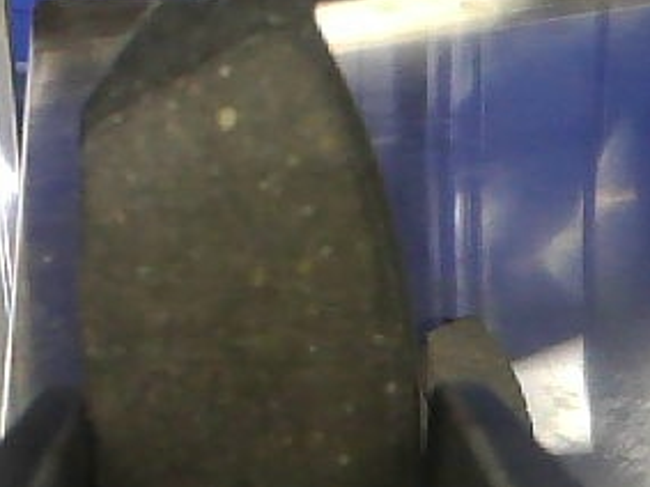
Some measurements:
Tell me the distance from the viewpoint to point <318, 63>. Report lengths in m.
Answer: 0.11 m
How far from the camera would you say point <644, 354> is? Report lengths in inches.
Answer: 18 in
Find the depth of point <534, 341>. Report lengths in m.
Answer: 0.46 m
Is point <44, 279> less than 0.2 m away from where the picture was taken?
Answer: No
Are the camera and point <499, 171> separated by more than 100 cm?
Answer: No
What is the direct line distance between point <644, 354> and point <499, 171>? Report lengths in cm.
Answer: 13 cm
